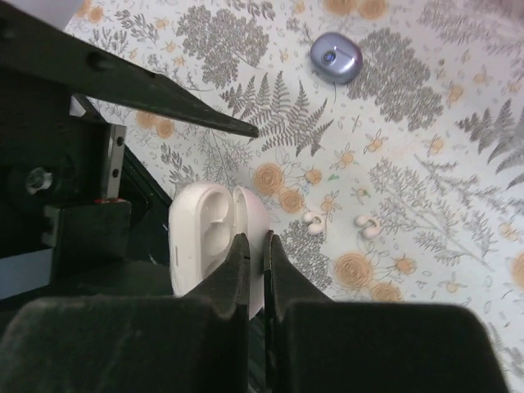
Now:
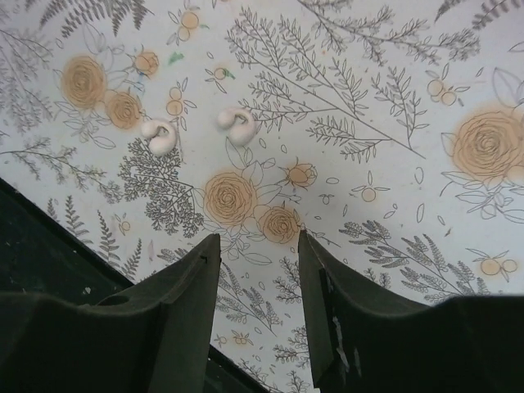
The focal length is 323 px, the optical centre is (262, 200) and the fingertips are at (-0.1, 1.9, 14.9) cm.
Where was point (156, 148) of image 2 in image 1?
[313, 230]
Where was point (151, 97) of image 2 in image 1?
[312, 197]
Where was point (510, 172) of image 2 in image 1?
out of view
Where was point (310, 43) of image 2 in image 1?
[424, 186]
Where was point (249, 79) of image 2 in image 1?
[380, 199]
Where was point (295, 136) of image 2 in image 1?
[405, 240]
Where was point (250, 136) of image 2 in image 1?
[376, 235]
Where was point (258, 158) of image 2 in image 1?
[377, 249]
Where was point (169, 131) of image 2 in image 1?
[321, 221]
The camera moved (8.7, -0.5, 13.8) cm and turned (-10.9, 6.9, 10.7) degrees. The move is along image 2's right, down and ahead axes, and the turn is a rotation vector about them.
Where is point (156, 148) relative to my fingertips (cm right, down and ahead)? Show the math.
In image 1: (313, 230)
Lens distortion: small
Corrected for the turn = (313, 230) rotated by (10.9, -6.9, -10.7) degrees = (273, 162)
Disparity in x = 273 − 156 = 117 px
Pixels from centre = 273 − 262 = 11 px
Depth = (focal length × move right − pixels from centre × move ahead) ÷ disparity = (323 × 8.7 − 11 × 13.8) ÷ 117 = (2810.1 − 151.8) ÷ 117 = 2658.3 ÷ 117 = 22.7 cm
Right of the camera = (x − centre x) × depth ÷ focal length = (156 − 262) × 22.7 ÷ 323 = -7.4 cm
Down from the camera = (y − centre y) × depth ÷ focal length = (148 − 200) × 22.7 ÷ 323 = -3.7 cm
Offset = (right, down, depth) − fingertips = (-7.4, -3.7, 22.7) − (-0.1, 1.9, 14.9) = (-7.3, -5.6, 7.8) cm
If I closed now, would that point be between the fingertips? no
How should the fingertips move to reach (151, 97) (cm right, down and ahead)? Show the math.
In image 1: (312, 197)
Lens distortion: small
Corrected for the turn = (312, 197) rotated by (10.9, -6.9, -10.7) degrees = (266, 130)
Disparity in x = 266 − 151 = 115 px
Pixels from centre = 266 − 262 = 4 px
Depth = (focal length × move right − pixels from centre × move ahead) ÷ disparity = (323 × 8.7 − 4 × 13.8) ÷ 115 = (2810.1 − 55.2) ÷ 115 = 2754.9 ÷ 115 = 24.0 cm
Right of the camera = (x − centre x) × depth ÷ focal length = (151 − 262) × 24.0 ÷ 323 = -8.2 cm
Down from the camera = (y − centre y) × depth ÷ focal length = (97 − 200) × 24.0 ÷ 323 = -7.7 cm
Offset = (right, down, depth) − fingertips = (-8.2, -7.7, 24.0) − (-0.1, 1.9, 14.9) = (-8.1, -9.6, 9.1) cm
If I closed now, would that point be between the fingertips? no
